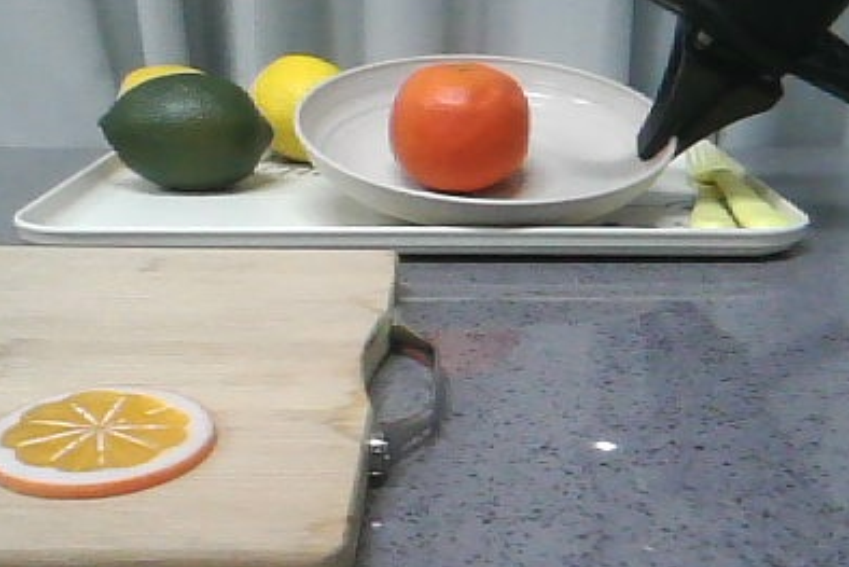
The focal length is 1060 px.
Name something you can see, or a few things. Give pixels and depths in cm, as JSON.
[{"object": "wooden cutting board", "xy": [104, 477], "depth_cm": 24.7}, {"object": "green lime", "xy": [166, 134], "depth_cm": 57.2}]
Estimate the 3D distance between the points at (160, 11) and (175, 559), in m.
0.603
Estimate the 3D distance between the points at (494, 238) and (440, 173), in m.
0.053
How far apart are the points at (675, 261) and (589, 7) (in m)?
0.315
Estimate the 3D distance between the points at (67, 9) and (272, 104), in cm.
18.0
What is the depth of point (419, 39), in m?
0.730
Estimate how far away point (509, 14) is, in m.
0.754
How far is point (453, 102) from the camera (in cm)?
49.6
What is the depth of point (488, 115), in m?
0.498
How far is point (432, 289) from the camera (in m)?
0.488
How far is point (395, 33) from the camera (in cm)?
72.3
